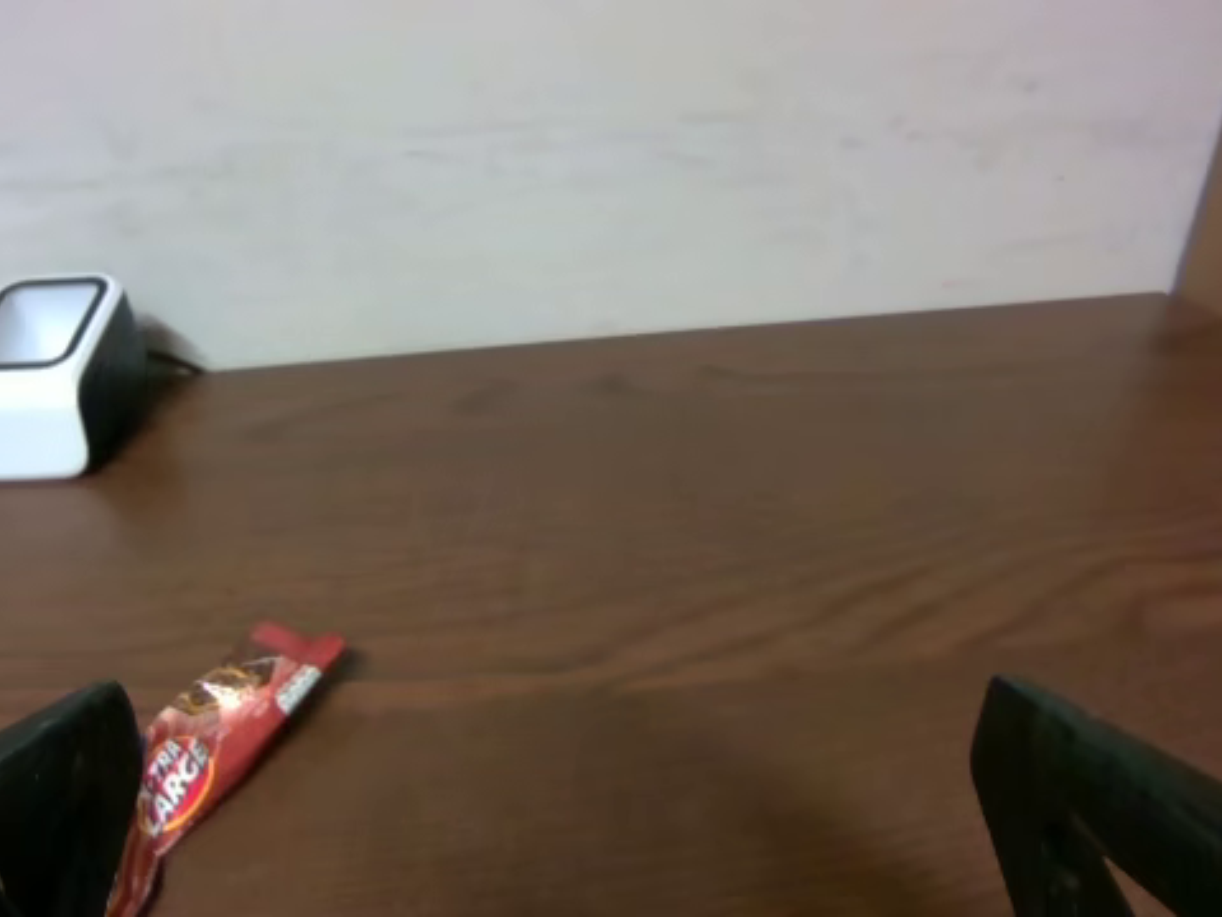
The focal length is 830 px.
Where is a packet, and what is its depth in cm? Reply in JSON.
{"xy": [207, 737], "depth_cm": 27.9}
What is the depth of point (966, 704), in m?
0.304
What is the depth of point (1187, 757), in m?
0.278
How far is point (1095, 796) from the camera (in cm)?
7.5
